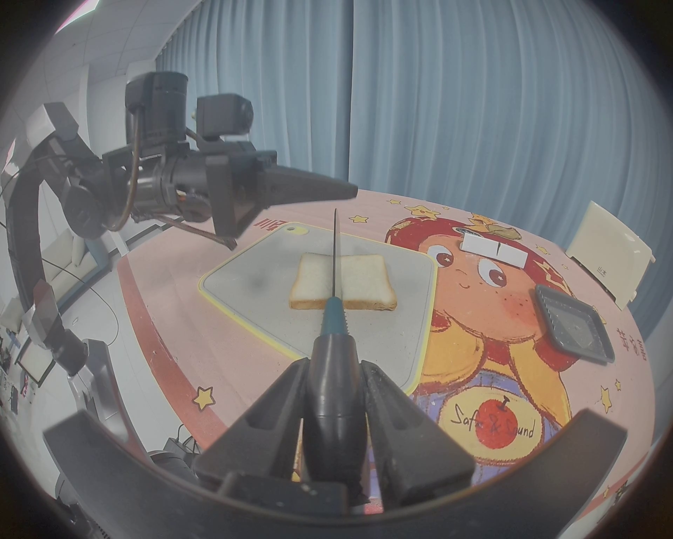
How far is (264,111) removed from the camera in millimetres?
964

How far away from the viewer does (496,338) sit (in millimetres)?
134

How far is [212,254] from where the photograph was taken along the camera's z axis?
0.251 metres

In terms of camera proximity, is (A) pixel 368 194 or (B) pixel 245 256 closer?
(B) pixel 245 256

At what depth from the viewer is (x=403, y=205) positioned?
42.0 cm

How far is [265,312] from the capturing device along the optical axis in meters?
0.164

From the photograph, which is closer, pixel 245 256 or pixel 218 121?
pixel 218 121

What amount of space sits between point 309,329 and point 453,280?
7.04 inches

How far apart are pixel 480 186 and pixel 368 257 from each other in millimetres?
903

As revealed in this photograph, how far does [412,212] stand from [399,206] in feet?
0.132

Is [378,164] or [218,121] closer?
[218,121]

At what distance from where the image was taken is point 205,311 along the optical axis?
165mm

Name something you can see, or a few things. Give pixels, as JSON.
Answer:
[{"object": "knife", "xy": [335, 245]}]

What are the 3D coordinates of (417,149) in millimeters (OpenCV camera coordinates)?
(412, -615, 779)

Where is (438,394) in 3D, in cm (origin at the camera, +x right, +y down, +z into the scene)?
(7.3, 9.0, 10.5)

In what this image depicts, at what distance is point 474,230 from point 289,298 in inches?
15.12

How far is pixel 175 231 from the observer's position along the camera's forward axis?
0.337 m

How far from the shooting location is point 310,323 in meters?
0.155
